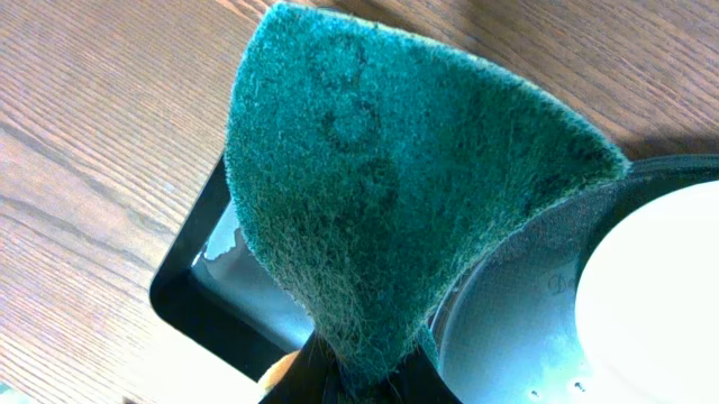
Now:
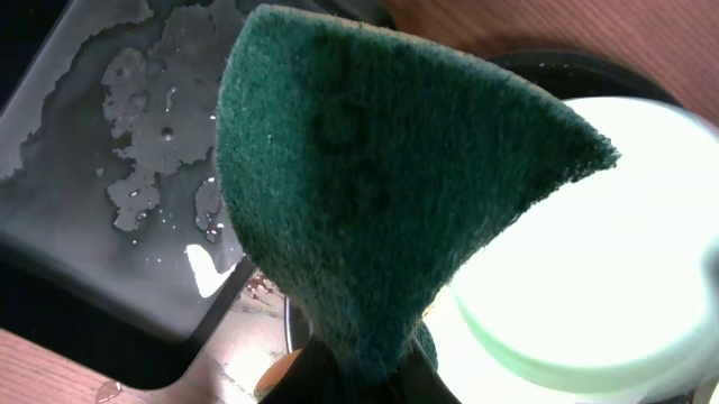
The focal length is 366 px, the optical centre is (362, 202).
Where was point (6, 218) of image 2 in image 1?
[224, 279]
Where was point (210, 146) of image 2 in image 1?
hidden
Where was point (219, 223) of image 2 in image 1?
hidden
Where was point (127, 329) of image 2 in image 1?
hidden
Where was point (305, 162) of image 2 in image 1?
moved
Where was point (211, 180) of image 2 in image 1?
hidden
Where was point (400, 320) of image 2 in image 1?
on the gripper
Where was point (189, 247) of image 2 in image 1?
hidden
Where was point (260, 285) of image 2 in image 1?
hidden
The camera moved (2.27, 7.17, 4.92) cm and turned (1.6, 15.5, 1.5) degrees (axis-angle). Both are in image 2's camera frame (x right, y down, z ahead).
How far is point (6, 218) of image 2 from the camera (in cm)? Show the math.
Match in image 1: (224, 279)
Lens distortion: small
Corrected for the turn = (224, 279) rotated by (-1.6, -15.5, -1.5) degrees = (96, 309)
Parallax in y = 309 − 218 = 91 px
Pixels from centre = 309 − 202 = 107 px
Depth = (focal length × move down − pixels from centre × move ahead) / parallax = (366 × 7.17 − 107 × 4.92) / 91 = (2624.22 − 526.44) / 91 = 2097.78 / 91 = 23.1 cm
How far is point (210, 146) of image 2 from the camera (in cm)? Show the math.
Match in image 1: hidden, so can't triangulate
Depth by eye ≈ 23.8 cm
